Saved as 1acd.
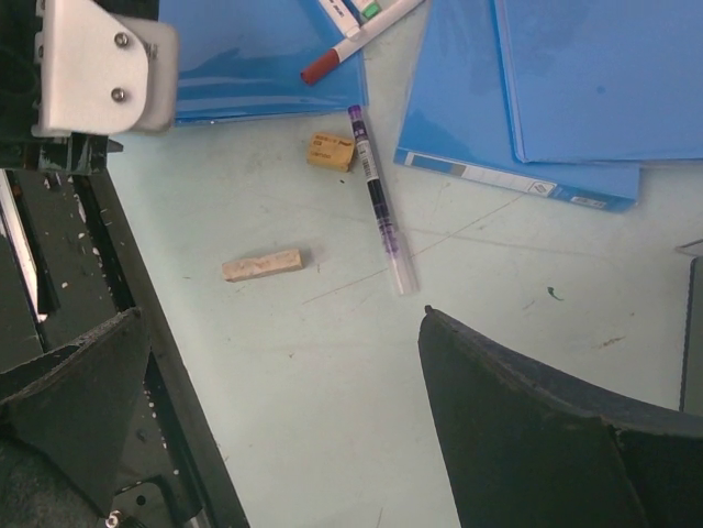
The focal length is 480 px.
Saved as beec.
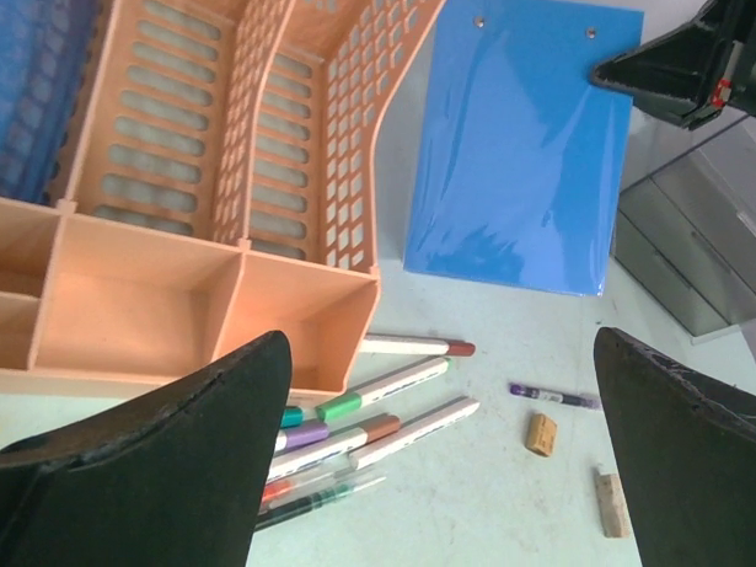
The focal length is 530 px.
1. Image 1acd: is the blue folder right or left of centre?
right
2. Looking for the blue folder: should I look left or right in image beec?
right
